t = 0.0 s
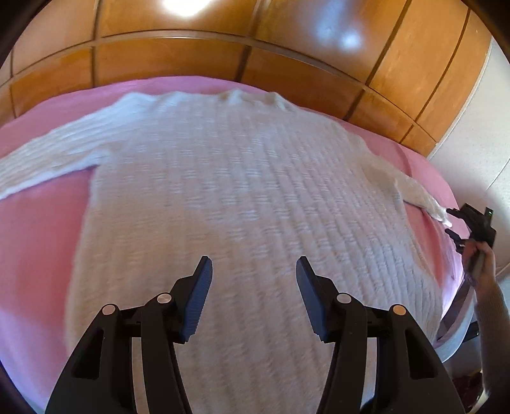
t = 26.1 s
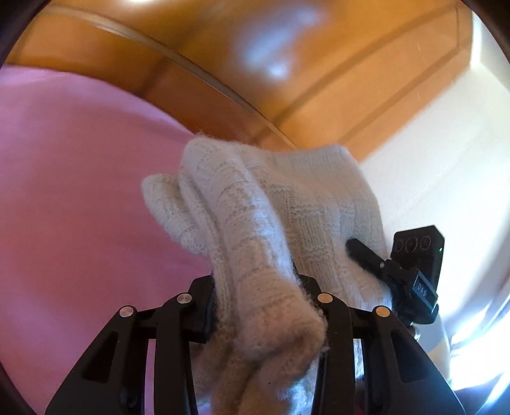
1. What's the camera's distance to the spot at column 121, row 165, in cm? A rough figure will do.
20 cm.
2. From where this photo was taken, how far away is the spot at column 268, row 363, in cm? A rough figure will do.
7 cm.
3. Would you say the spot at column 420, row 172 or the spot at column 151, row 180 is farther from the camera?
The spot at column 420, row 172.
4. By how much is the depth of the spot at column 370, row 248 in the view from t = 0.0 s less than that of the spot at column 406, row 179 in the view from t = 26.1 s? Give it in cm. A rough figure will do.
70 cm.
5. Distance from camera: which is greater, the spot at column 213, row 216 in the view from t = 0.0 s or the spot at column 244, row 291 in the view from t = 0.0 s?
The spot at column 213, row 216 in the view from t = 0.0 s.
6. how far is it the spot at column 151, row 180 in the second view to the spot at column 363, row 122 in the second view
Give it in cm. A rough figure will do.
87 cm.
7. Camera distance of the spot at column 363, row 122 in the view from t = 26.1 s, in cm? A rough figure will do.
70 cm.
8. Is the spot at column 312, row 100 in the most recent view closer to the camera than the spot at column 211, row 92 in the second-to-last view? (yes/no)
No.
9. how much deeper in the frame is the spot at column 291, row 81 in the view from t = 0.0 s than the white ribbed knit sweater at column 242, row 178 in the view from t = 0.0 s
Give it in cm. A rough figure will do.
23 cm.
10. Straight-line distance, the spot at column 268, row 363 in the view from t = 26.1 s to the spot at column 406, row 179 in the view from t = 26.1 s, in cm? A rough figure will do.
125 cm.
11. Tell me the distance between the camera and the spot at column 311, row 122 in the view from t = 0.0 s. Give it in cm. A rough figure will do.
32 cm.
